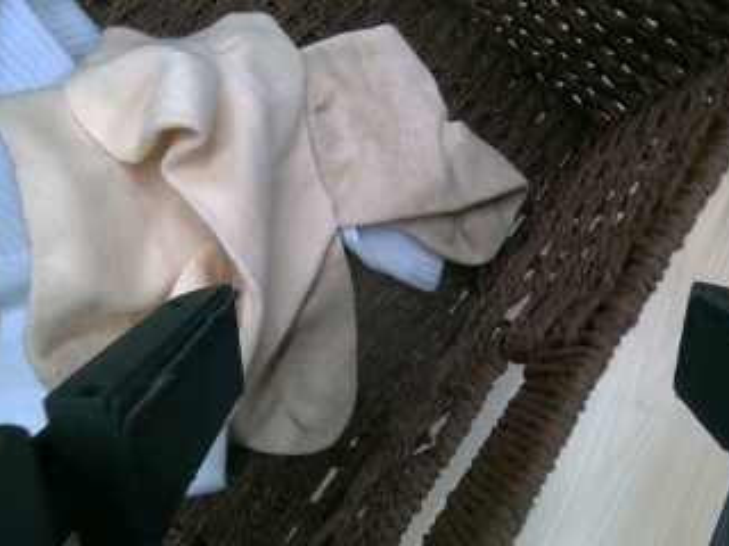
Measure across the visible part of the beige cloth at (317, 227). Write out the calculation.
Real size ≈ 18.4 cm
Edge pixels: (34, 262), (517, 203)
Size in pixels = √((517 − 34)² + (262 − 203)²) = 487 px
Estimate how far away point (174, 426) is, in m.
0.069
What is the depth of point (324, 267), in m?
0.204
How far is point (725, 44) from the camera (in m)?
0.185
